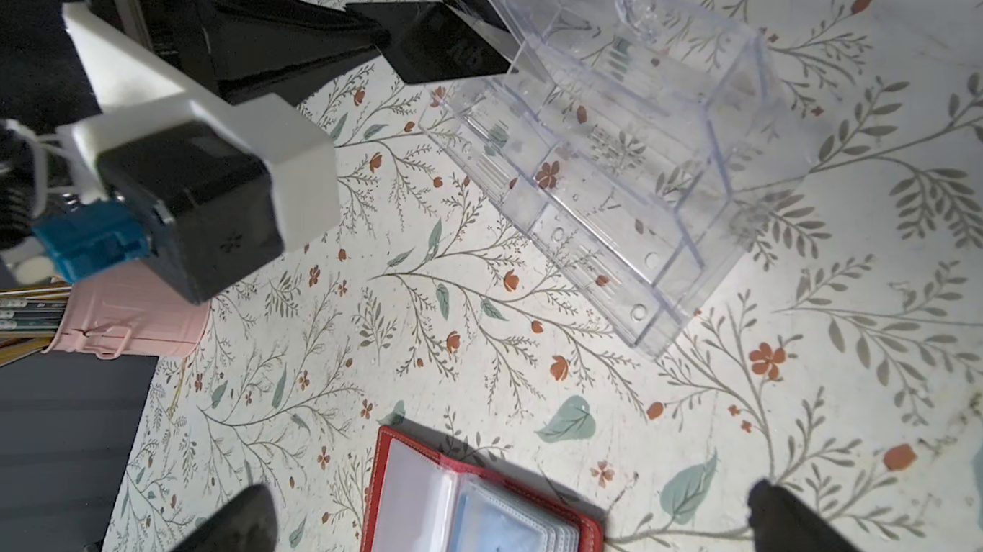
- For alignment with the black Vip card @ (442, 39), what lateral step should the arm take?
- left by 37 mm
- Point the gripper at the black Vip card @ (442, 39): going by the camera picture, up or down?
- up
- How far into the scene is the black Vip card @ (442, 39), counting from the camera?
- 216 mm
